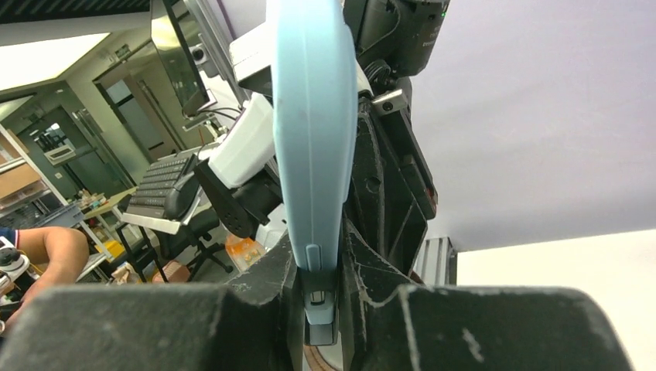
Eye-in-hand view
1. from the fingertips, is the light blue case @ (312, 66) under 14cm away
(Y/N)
Y.
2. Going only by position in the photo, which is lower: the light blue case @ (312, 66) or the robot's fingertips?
The robot's fingertips.
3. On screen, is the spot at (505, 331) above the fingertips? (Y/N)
N.
